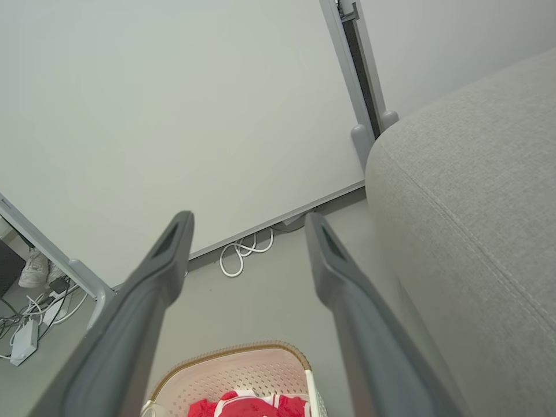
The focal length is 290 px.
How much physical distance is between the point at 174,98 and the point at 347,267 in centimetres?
68.0

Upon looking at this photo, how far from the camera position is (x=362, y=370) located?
0.061 metres

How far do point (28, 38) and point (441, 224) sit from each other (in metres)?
0.826

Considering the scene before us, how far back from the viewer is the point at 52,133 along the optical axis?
642mm

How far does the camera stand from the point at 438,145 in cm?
35.2

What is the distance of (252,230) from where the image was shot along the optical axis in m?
0.872

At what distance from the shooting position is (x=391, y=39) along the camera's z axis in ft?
2.100

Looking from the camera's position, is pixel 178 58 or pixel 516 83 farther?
pixel 178 58

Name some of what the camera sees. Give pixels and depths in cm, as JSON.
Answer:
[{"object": "seat", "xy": [508, 202], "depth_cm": 24.9}]

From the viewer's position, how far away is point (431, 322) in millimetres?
361

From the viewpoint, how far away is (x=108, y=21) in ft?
1.779

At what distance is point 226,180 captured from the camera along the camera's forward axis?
0.773m

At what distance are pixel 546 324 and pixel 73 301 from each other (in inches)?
56.47

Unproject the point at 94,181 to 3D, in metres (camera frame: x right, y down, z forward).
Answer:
(-0.501, -0.074, 0.724)

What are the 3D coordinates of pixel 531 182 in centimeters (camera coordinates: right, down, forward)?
(21.3, -2.2, 24.8)

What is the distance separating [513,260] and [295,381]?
1.312 feet

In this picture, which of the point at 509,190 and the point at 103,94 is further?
the point at 103,94

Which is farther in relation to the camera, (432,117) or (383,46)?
(383,46)
